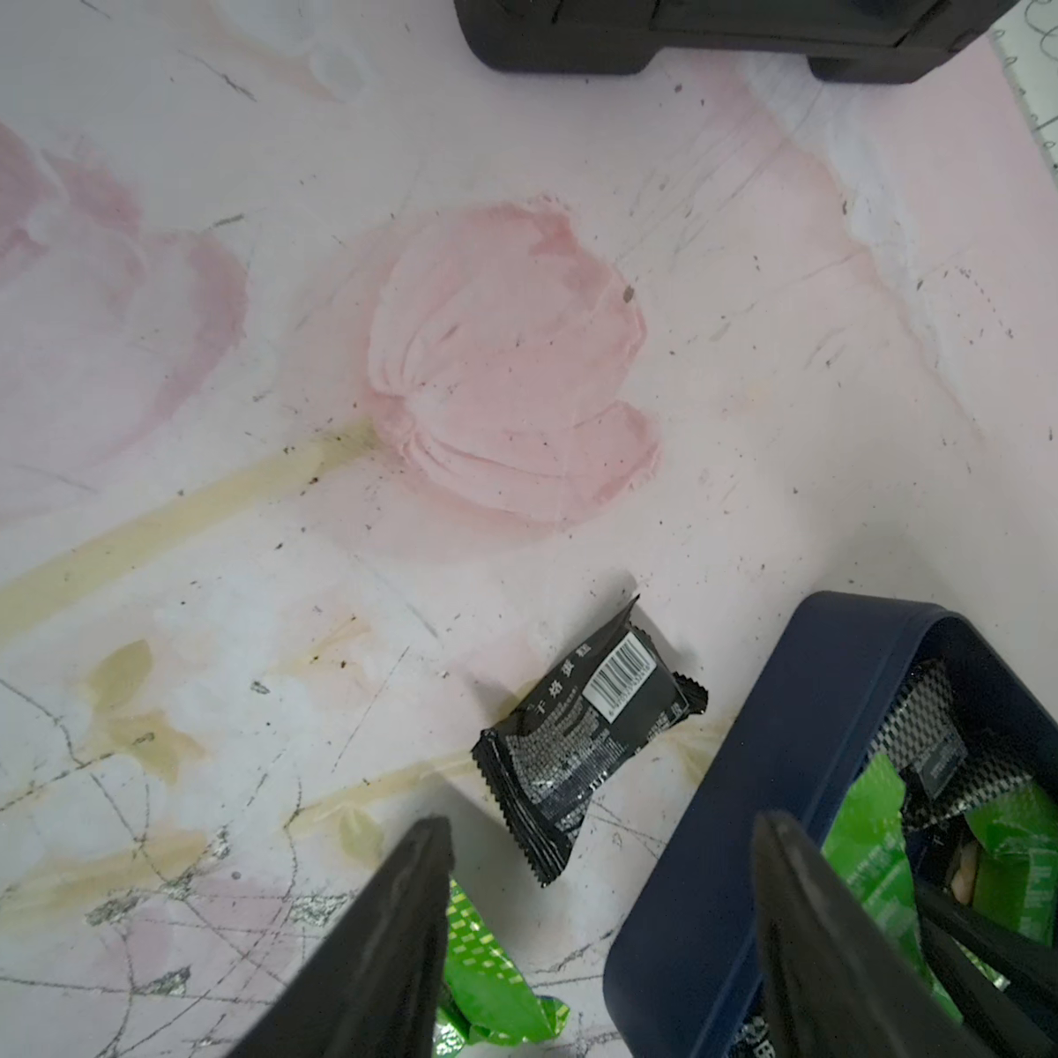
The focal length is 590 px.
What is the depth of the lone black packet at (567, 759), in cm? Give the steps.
Actual span ~ 7.0 cm
Edges: (504, 819), (666, 667)
Span in the image = sqrt((666 - 504)**2 + (819 - 667)**2) = 222 px
Depth = focal length * actual span / span in the image = 590 * 7.0 / 222 = 18.6 cm
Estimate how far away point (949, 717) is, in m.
0.27
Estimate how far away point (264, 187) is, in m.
0.18
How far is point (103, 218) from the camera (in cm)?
16.3
